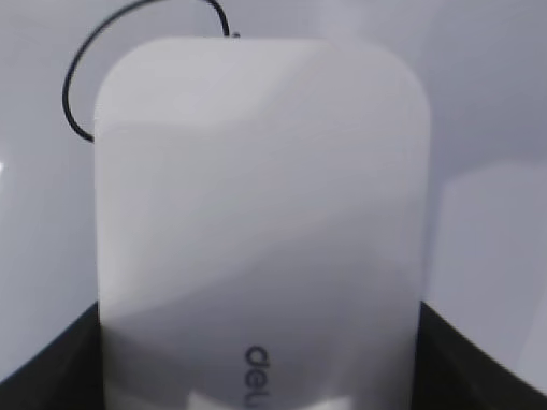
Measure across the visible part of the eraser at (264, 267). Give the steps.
True span ≈ 6.3 cm
Edge pixels: (98, 267), (422, 267)
Apparent span = 422 - 98 = 324 px
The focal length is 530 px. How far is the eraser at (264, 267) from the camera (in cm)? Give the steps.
Depth = focal length · true span / apparent span = 530 · 6.3 / 324 = 10.3 cm
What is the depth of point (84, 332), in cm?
9.8
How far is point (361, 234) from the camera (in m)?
0.100
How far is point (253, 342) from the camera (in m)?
0.101
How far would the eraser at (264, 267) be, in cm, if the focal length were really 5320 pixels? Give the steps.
Depth = focal length · true span / apparent span = 5320 · 6.3 / 324 = 103.4 cm
